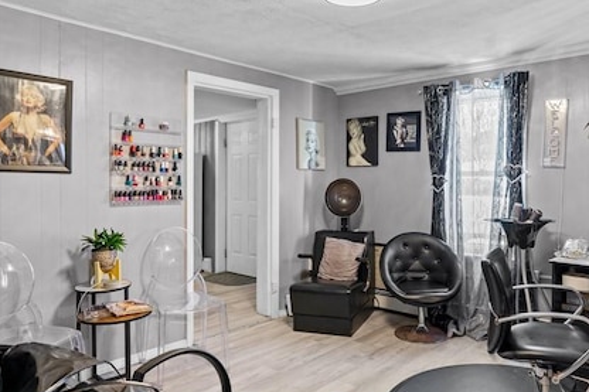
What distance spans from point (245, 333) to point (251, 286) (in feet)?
5.58

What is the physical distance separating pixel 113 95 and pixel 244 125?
2.94 metres

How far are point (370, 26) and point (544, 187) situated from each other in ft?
6.53

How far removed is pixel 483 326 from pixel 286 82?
10.0 feet

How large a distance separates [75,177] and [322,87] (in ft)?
9.09

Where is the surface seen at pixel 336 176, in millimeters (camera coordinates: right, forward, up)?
(504, 5160, 229)

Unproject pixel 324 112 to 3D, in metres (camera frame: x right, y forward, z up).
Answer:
(0.36, 5.03, 0.94)

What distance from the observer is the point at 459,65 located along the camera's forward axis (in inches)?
158

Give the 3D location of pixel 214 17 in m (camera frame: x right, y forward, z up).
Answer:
(-0.52, 3.03, 1.18)

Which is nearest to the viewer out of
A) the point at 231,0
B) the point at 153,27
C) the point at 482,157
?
the point at 231,0

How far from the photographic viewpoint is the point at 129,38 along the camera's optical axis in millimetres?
3475

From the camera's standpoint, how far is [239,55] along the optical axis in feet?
12.9

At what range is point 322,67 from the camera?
4241 mm

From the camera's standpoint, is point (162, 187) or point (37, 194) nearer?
point (37, 194)

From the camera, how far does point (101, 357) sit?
11.0ft

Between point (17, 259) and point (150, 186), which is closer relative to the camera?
point (17, 259)

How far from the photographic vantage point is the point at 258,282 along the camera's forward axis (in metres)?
4.70

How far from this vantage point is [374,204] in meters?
4.80

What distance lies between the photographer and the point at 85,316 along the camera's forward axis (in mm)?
2875

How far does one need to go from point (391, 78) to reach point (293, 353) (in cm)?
289

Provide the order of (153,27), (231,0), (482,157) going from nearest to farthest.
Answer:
(231,0), (153,27), (482,157)

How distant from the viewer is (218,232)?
673 cm

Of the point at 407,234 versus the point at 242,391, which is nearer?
the point at 242,391
